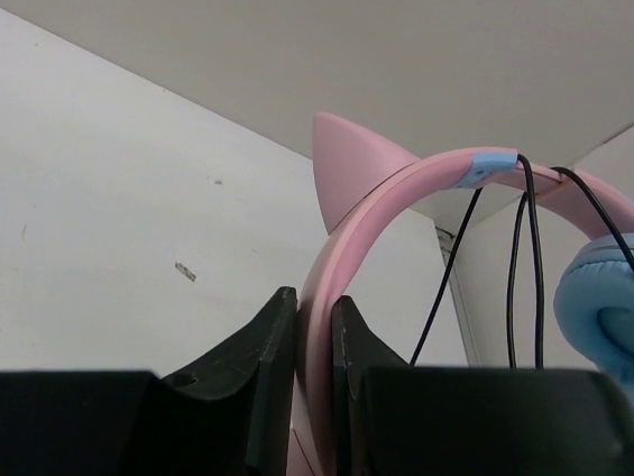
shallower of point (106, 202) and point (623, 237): Point (623, 237)
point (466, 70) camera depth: 69 centimetres
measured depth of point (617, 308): 19 centimetres
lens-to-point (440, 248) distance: 99 centimetres
